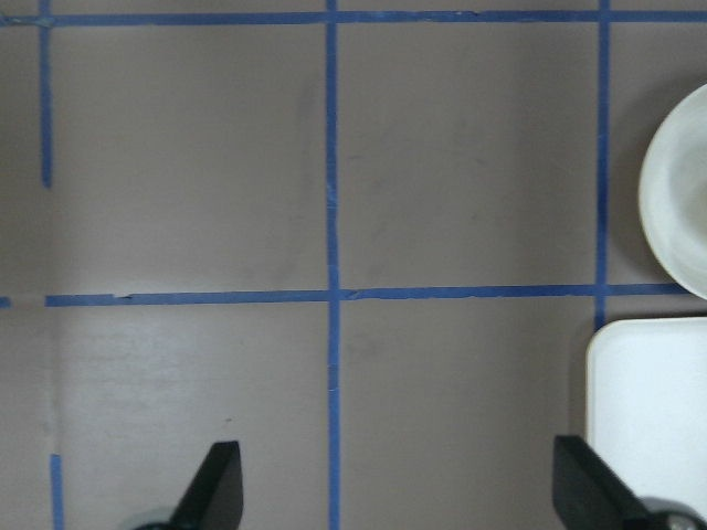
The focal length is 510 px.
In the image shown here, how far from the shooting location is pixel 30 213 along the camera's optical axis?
42.8cm

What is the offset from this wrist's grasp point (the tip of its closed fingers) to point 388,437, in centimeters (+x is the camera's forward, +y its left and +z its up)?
(30.4, -1.8, -9.8)

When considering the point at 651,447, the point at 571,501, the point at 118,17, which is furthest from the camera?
the point at 651,447

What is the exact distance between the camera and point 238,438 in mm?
455

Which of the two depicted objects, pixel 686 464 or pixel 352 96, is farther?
pixel 686 464

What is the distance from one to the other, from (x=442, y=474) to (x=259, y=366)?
0.19 meters

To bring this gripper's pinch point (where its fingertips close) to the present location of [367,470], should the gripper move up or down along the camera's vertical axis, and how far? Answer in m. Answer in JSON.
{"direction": "down", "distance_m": 0.129}

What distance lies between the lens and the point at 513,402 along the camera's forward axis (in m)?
0.47

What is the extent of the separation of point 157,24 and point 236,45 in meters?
0.07

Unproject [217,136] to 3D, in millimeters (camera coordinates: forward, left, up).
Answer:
(433, 117, 109)

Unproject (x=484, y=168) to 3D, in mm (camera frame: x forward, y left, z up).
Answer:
(450, -112, 85)

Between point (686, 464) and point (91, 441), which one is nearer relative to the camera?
point (91, 441)

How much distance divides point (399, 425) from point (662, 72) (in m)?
0.39

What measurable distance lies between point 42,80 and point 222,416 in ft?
1.05

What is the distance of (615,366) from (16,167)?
548 mm

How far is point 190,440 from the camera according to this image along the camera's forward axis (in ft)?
1.48

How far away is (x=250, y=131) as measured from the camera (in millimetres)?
434

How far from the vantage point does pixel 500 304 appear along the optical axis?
0.46 meters

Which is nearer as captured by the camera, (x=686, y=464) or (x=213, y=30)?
(x=213, y=30)

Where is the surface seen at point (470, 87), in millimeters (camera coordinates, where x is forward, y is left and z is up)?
(443, -98, 153)

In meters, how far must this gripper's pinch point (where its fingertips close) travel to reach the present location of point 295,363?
0.30

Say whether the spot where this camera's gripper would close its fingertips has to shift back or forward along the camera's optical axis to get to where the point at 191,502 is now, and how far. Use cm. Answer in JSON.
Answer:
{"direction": "back", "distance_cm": 4.6}

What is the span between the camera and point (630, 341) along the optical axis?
46.6 centimetres

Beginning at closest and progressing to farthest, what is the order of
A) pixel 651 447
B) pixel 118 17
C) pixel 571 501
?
1. pixel 571 501
2. pixel 118 17
3. pixel 651 447

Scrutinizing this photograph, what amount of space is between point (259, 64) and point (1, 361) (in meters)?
0.33

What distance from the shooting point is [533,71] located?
1.461 ft

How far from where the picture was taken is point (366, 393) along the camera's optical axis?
459mm
